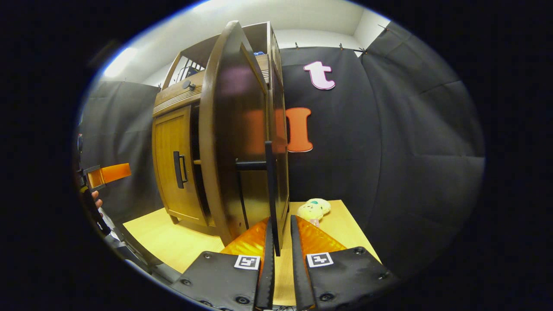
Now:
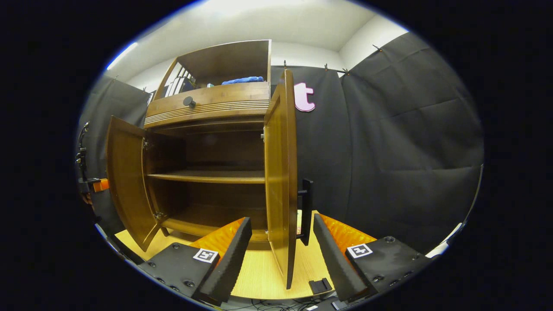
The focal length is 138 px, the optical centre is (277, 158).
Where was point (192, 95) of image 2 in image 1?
[192, 79]
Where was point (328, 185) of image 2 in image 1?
[355, 172]
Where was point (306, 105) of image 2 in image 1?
[325, 83]
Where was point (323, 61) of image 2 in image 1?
[338, 42]
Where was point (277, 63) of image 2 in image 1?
[289, 46]
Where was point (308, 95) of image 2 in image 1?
[326, 73]
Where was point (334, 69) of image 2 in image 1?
[350, 48]
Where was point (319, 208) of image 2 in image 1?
[344, 199]
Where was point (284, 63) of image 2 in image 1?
[295, 45]
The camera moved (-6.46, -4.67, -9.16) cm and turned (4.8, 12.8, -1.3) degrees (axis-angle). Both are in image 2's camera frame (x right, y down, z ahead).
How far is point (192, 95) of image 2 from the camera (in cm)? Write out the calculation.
Same point in image 1: (192, 79)
Lens distortion: too large to triangulate
Estimated depth ≈ 41.1 cm
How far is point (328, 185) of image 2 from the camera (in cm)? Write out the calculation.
Same point in image 1: (355, 172)
Lens distortion: too large to triangulate
Estimated depth ≈ 96.9 cm
